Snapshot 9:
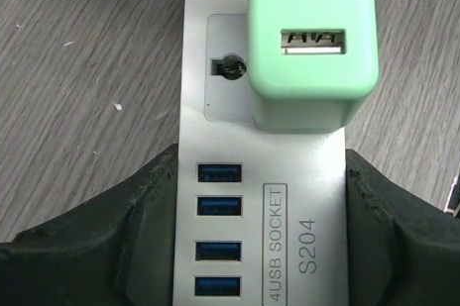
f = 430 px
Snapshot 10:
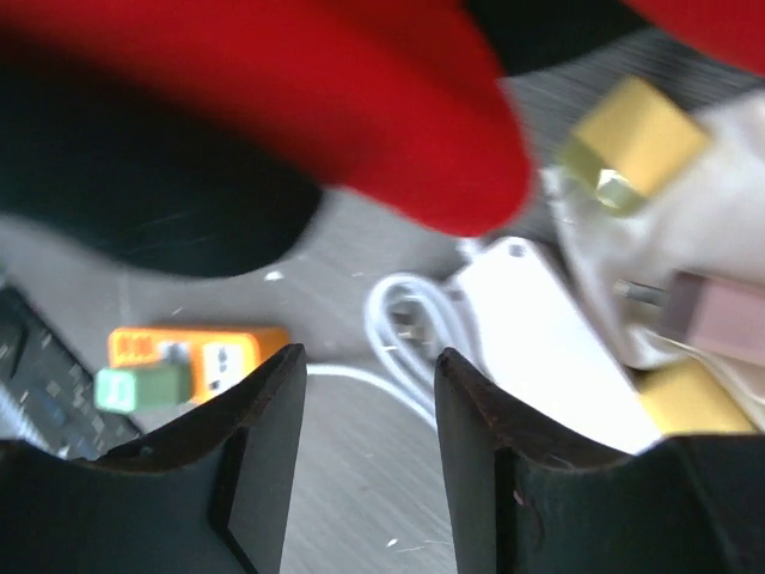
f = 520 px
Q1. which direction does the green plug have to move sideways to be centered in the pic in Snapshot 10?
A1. Right

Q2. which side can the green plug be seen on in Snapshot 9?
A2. Right

